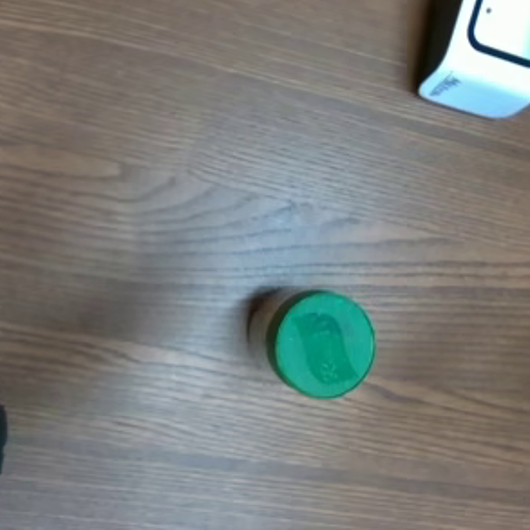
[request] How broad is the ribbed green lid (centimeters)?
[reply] 6.8 cm
